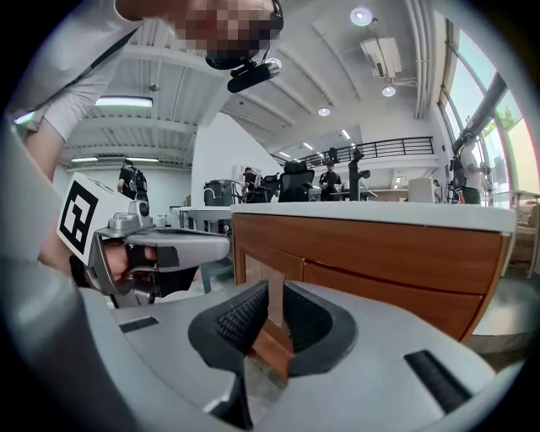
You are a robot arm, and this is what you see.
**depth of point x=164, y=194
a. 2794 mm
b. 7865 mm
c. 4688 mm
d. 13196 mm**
c

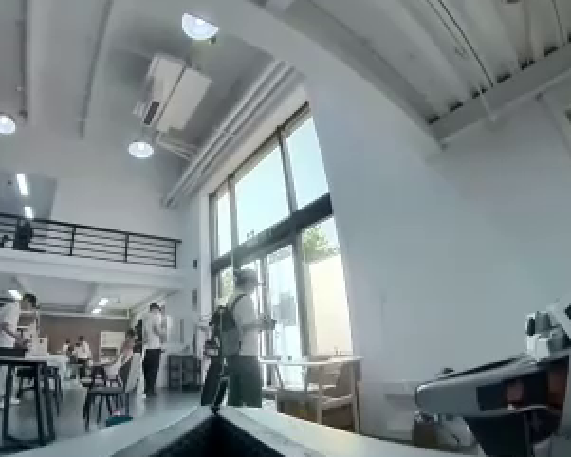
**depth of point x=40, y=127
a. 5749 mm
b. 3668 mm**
a

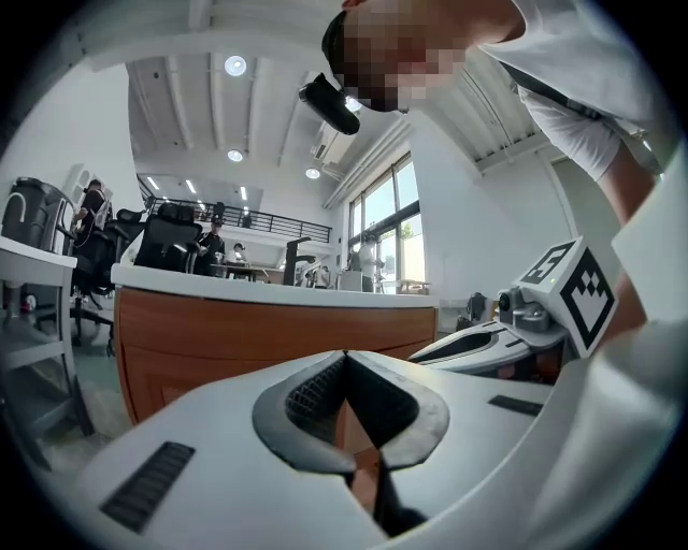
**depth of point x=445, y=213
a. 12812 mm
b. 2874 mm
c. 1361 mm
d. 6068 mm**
b

